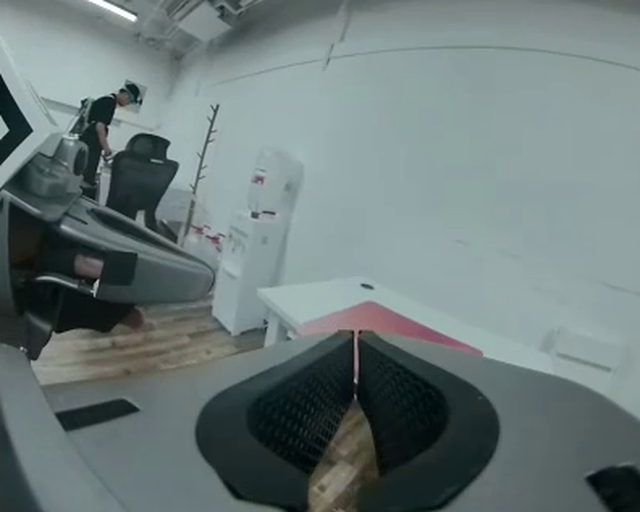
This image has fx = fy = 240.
farther from camera: the spot at (209, 138) than the spot at (419, 8)? (Y/N)

Y

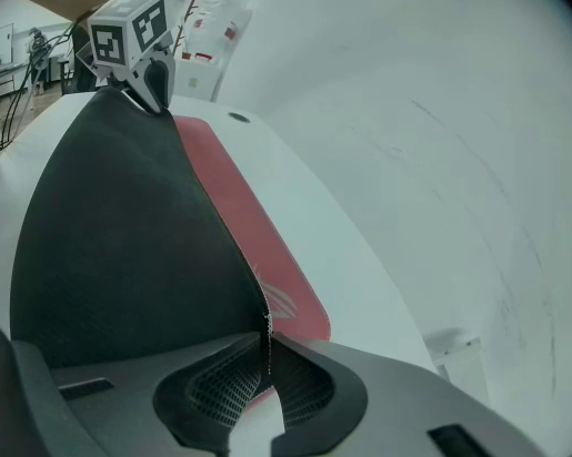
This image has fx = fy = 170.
farther from camera: the spot at (309, 98) than the spot at (387, 231)? (Y/N)

Y

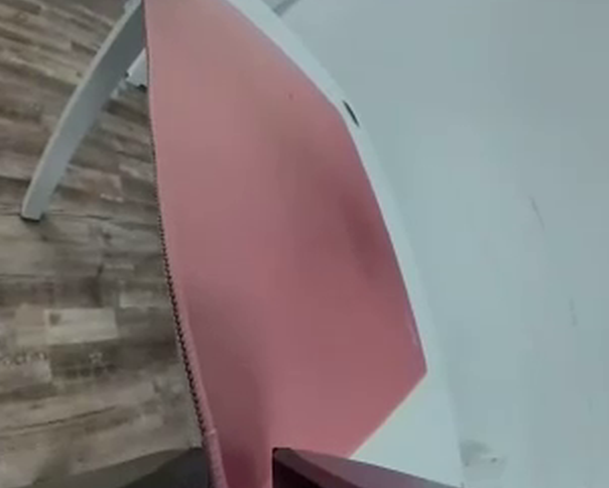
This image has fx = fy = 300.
farther from camera: the spot at (259, 402) than the spot at (426, 313)? (Y/N)

N

